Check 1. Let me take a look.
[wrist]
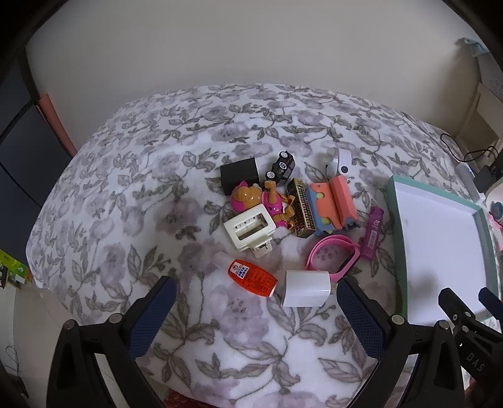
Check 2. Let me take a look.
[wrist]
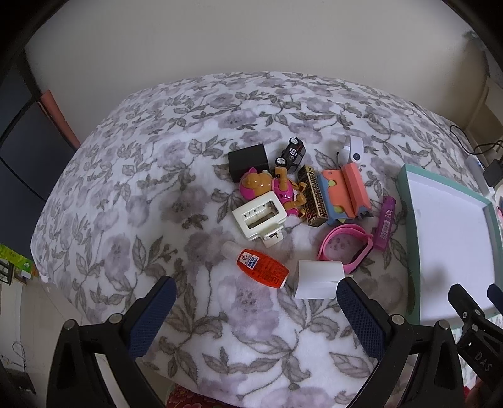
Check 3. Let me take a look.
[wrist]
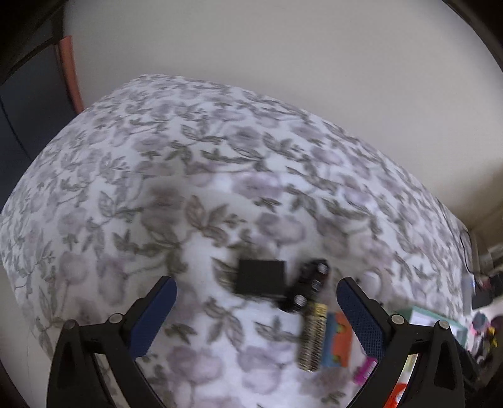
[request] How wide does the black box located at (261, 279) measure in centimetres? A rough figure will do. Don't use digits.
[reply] Five centimetres.
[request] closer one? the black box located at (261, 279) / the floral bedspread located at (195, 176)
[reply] The black box.
